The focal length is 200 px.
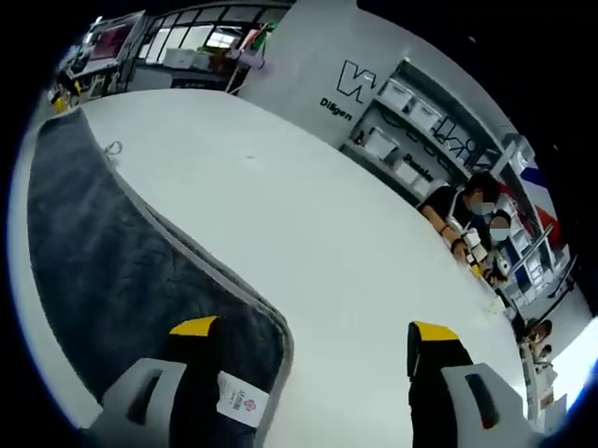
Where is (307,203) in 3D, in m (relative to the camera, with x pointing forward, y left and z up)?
(0.343, 0.004, 0.050)

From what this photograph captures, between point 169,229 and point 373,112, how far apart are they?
8.356 feet

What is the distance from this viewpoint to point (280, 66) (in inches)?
73.35

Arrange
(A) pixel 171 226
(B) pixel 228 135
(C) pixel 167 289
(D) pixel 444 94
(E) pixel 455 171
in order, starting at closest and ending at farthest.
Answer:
(C) pixel 167 289, (A) pixel 171 226, (B) pixel 228 135, (D) pixel 444 94, (E) pixel 455 171

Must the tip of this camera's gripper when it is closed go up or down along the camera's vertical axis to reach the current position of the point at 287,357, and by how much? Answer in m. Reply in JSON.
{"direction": "down", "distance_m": 0.041}

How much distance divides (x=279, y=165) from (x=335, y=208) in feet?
0.497

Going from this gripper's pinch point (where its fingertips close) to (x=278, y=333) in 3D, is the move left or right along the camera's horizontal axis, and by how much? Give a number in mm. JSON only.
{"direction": "left", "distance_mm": 36}

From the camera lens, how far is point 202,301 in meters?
0.135

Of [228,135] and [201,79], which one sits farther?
[201,79]

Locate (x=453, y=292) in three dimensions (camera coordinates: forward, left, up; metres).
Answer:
(0.414, -0.388, -0.162)

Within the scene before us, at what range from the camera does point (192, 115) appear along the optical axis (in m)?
0.407

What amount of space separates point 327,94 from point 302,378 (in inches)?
106.49

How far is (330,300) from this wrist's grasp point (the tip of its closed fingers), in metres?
0.090

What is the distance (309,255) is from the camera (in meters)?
0.250

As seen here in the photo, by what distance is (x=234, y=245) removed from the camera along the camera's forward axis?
0.202 meters

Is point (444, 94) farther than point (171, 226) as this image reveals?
Yes

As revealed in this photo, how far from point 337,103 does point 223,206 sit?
250.3 centimetres

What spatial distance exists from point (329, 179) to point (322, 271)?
1.004ft

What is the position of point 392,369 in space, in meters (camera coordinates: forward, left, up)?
(0.176, -0.097, -0.159)

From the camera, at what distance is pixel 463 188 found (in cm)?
95.4

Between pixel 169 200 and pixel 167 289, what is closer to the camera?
pixel 167 289

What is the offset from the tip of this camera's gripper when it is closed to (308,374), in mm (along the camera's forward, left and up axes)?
(11, 12, -67)

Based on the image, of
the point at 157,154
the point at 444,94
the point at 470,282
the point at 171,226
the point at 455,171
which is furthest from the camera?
the point at 455,171

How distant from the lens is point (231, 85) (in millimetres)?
1921

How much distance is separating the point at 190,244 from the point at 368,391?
0.231 metres

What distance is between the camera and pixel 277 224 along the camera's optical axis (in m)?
0.263

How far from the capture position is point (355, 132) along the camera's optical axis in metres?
2.201
